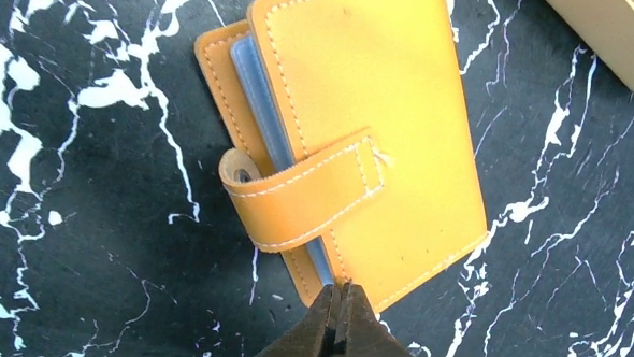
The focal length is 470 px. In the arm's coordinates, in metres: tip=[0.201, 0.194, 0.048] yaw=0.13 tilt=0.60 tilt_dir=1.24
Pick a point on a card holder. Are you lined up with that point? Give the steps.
Card holder: pixel (375, 196)
Where the gripper would land if it went straight down: (326, 271)
Offset right in the image ≈ 0.013 m
Offset up in the image ≈ 0.030 m
Image right, in the arm's axes = (cos(yaw), sin(yaw)) = (cos(0.13), sin(0.13)) = (0.992, 0.130)
Image up, in the arm's axes = (-sin(yaw), cos(yaw)) = (-0.130, 0.992)
Move = offset right · image right + offset up · image up = 0.013 · (0.992, 0.130) + 0.030 · (-0.130, 0.992) = (0.009, 0.031) m
Target = tip + move = (0.201, 0.194) + (0.009, 0.031) = (0.210, 0.225) m
Distance to move = √(0.009² + 0.031²) = 0.032 m
Lined up (within 0.02 m)? 0.032 ≥ 0.02, so no
